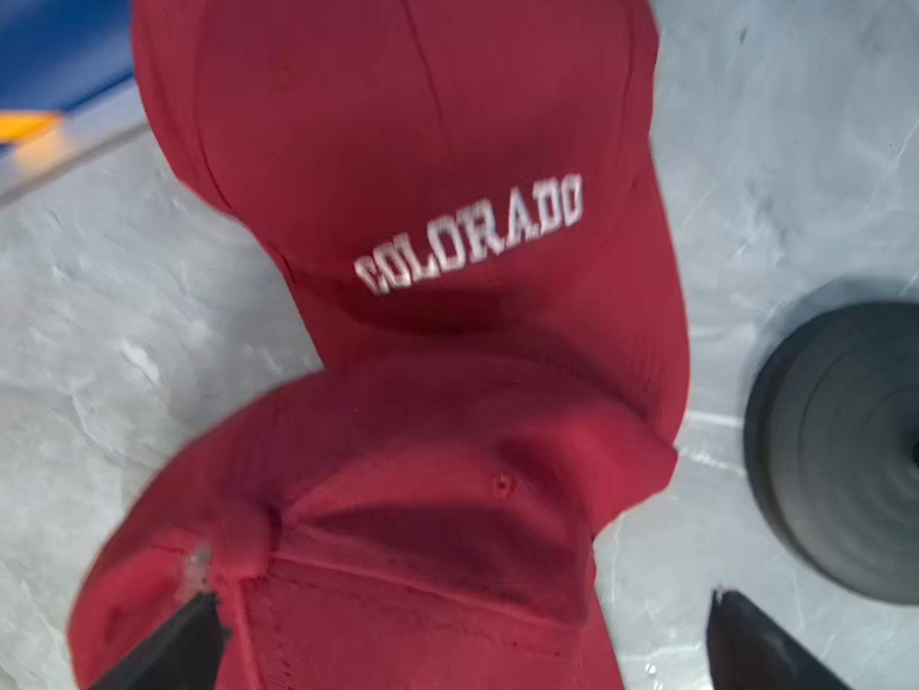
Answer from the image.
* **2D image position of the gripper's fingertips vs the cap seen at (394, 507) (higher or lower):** lower
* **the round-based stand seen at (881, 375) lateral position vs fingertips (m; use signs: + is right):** +0.163
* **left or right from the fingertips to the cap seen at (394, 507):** left
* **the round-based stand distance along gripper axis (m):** 0.108
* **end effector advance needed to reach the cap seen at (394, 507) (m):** 0.030
